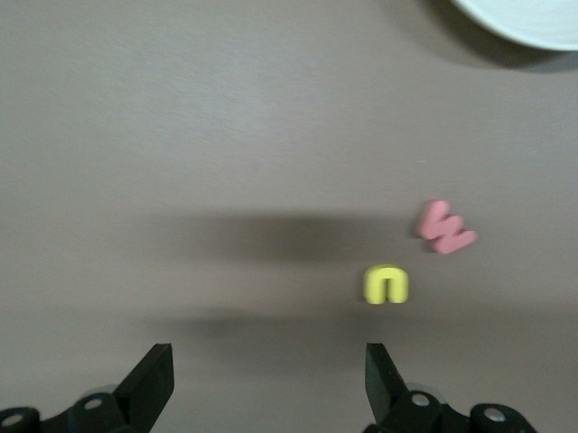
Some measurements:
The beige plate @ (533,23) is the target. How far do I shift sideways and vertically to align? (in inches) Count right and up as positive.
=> [+5.5, +6.5]
